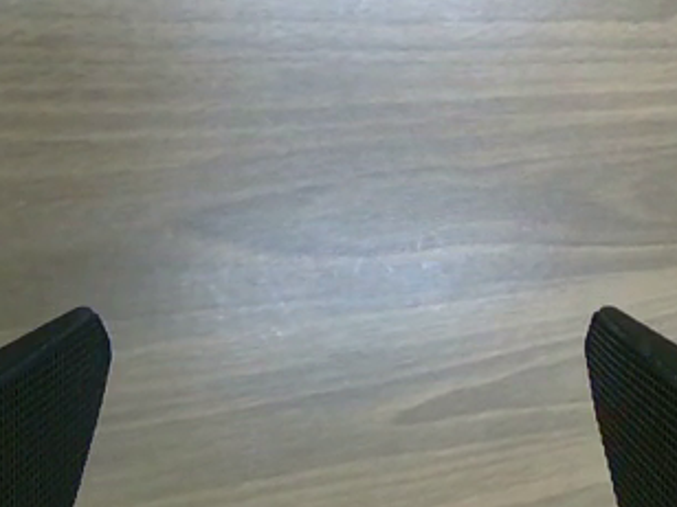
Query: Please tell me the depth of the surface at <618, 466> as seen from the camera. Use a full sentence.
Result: The surface at <618, 466> sits 13.2 cm from the camera.
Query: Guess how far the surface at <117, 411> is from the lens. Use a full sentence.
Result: The distance between the lens and the surface at <117, 411> is 23.6 cm.
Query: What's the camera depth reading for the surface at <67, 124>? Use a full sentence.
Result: The image puts the surface at <67, 124> at a depth of 21.3 cm.
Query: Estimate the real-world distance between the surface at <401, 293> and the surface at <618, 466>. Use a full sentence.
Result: Measured in 3D, the distance from the surface at <401, 293> to the surface at <618, 466> is 13.6 cm.
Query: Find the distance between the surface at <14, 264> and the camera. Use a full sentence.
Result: From where the picture was taken, the surface at <14, 264> is about 21.6 cm away.
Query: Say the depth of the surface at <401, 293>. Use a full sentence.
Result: The surface at <401, 293> sits 26.4 cm from the camera.
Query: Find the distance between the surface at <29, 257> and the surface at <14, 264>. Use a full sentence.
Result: The distance separating the surface at <29, 257> and the surface at <14, 264> is roughly 0.4 cm.
